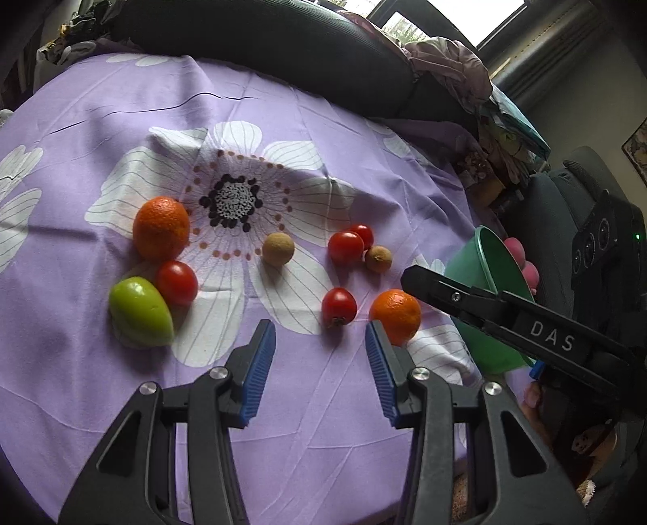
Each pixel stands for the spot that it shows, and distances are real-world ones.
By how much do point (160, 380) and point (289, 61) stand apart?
1.837 feet

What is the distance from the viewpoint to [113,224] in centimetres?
11.1

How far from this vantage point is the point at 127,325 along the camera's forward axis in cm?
9.8

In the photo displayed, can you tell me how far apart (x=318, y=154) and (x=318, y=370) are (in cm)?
21.5

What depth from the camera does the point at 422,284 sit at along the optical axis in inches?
5.27

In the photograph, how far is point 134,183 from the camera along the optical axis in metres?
0.13

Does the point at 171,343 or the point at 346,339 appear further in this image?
the point at 346,339

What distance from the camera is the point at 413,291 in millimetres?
137

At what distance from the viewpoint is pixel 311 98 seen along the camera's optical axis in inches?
15.66

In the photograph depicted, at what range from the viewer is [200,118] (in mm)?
205

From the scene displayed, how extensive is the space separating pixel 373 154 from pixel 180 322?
0.37 meters

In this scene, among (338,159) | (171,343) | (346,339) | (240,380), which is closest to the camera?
(240,380)

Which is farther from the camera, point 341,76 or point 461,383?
point 341,76

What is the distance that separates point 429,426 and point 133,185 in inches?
8.18

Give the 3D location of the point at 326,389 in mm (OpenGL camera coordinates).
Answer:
(1, -86, -155)

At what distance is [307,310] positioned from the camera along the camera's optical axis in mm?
188

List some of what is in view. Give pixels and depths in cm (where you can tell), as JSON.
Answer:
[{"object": "purple flowered cloth", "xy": [316, 133]}, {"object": "green fruit", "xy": [139, 311], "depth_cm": 10.2}, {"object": "small orange", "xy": [395, 314], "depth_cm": 18.2}, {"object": "tan round fruit", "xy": [378, 258], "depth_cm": 23.2}, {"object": "red tomato", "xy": [339, 306], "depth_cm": 17.8}]

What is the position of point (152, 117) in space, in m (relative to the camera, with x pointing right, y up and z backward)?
(-0.192, 0.165, -0.191)
